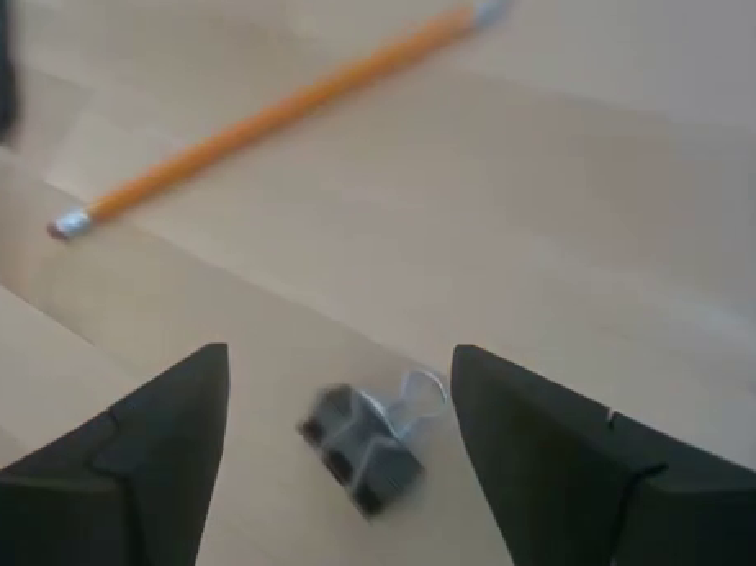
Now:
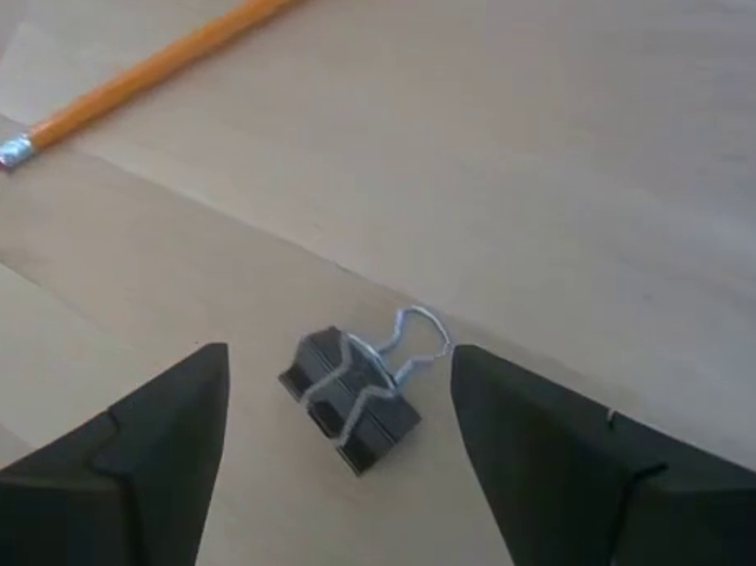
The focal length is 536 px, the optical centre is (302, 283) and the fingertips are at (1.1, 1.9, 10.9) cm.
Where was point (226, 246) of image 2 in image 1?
[255, 312]
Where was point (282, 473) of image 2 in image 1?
[298, 517]
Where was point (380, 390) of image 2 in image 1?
[386, 440]
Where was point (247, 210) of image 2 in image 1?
[276, 281]
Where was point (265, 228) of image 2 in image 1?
[290, 297]
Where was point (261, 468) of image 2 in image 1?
[279, 513]
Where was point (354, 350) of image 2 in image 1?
[363, 405]
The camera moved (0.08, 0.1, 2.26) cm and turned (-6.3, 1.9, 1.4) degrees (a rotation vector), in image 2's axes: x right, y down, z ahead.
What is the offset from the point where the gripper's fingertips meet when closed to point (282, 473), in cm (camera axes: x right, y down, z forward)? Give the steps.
Same point in image 1: (298, 517)
Lens distortion: small
Corrected for the turn = (298, 517) rotated by (6.3, -1.9, -1.4) degrees = (286, 450)
Shift in y = 450 − 473 = -23 px
Pixels from centre = 450 − 283 = 167 px
Depth = (focal length × move down − pixels from centre × move ahead) / shift = (536 × 0.1 − 167 × 2.26) / (-23) = (53.6 − 377.42) / (-23) = -323.82 / (-23) = 14.1 cm
Right of the camera = (x − centre x) × depth / focal length = (282 − 302) × 14.1 / 536 = -0.5 cm
Down from the camera = (y − centre y) × depth / focal length = (473 − 283) × 14.1 / 536 = 5.0 cm
Offset = (right, down, depth) − fingertips = (-0.5, 5.0, 14.1) − (1.1, 1.9, 10.9) = (-1.6, 3.1, 3.2) cm
Would the fingertips close on that exact spot? no
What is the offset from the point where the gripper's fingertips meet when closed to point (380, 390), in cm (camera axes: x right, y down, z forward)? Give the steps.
Same point in image 1: (386, 440)
Lens distortion: small, but the shift is too small to rely on once the turn is undone
Depth ≈ 13.4 cm
Right of the camera = (x − centre x) × depth / focal length = (380 − 302) × 13.4 / 536 = 2.0 cm
Down from the camera = (y − centre y) × depth / focal length = (390 − 283) × 13.4 / 536 = 2.7 cm
Offset = (right, down, depth) − fingertips = (2.0, 2.7, 13.4) − (1.1, 1.9, 10.9) = (0.9, 0.8, 2.5) cm
Would the fingertips close on that exact spot? no
